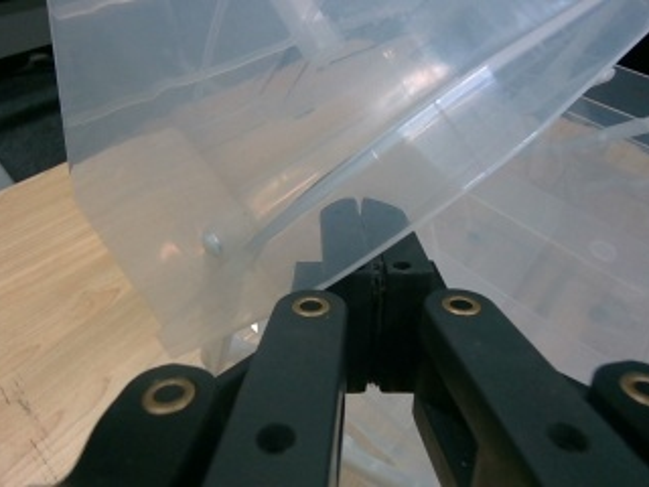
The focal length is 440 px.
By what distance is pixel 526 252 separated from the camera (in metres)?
0.399

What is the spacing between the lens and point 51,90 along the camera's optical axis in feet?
5.680

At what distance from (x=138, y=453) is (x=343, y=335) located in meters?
0.034

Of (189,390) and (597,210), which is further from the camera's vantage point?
(597,210)

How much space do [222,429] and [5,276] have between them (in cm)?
38.2

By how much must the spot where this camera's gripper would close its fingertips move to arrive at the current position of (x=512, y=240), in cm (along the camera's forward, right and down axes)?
(29.4, 16.3, -0.5)

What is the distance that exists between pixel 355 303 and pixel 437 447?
3.0 centimetres

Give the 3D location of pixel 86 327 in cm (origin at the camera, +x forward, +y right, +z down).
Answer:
(32.9, -17.9, 6.3)

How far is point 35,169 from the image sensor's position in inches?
55.83

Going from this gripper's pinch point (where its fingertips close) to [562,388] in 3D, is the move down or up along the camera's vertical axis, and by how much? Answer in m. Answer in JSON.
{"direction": "down", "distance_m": 0.017}

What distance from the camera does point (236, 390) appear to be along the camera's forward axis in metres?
0.068

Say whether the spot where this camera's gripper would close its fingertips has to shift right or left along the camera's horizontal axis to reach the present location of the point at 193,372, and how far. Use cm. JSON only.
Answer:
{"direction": "left", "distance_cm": 3.0}

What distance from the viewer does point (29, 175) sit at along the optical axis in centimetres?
139.7

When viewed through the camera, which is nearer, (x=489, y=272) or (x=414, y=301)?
(x=414, y=301)

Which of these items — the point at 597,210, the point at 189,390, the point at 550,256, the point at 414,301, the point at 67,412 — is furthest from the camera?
the point at 597,210

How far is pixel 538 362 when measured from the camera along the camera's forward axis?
0.206ft

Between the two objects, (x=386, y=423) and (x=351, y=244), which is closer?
(x=351, y=244)

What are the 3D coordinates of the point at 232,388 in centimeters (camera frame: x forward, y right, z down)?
(6.7, -1.4, 2.2)

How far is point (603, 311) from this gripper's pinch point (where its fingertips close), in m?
0.343

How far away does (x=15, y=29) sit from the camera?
139.4cm

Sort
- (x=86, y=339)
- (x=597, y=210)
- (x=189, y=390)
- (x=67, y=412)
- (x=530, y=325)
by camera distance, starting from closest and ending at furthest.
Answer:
(x=189, y=390) < (x=67, y=412) < (x=86, y=339) < (x=530, y=325) < (x=597, y=210)

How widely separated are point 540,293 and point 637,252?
125 mm

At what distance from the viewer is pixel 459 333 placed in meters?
0.070

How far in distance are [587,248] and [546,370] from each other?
0.411 m

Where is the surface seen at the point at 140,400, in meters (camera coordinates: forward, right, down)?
(0.059, -0.024, 0.021)

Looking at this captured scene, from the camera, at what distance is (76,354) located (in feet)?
1.033

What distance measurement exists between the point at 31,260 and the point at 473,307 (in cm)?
39.7
